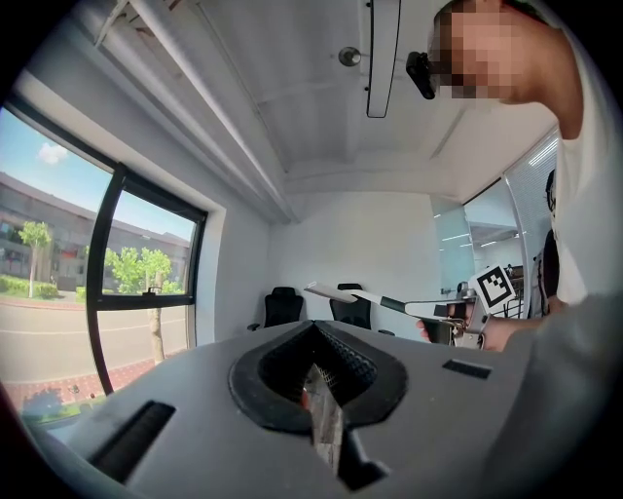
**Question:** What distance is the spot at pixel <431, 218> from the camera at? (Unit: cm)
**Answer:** 187.3

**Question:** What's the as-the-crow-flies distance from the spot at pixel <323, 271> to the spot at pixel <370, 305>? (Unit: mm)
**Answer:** 772

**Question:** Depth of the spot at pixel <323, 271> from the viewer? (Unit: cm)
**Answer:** 203.6

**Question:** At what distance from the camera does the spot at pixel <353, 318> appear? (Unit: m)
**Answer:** 1.662

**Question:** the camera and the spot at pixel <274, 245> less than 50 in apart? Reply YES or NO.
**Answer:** NO

